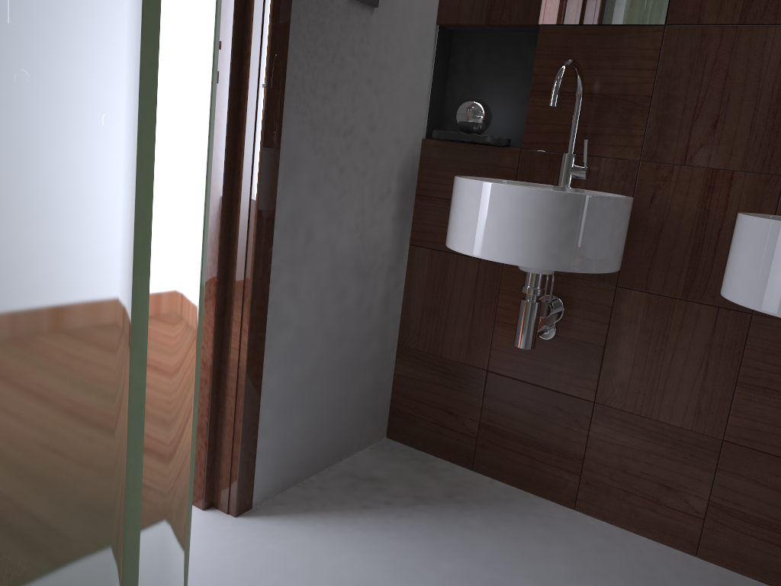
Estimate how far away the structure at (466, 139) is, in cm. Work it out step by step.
Edge pixels: (432, 134), (510, 142)
Physical size ≈ 22.2 cm
Size in pixels = √((510 − 432)² + (142 − 134)²) = 78 px
Focal length ≈ 680 px
Distance = focal length × physical size ÷ size in pixels = 680 × 22.2 ÷ 78 = 193.5 cm
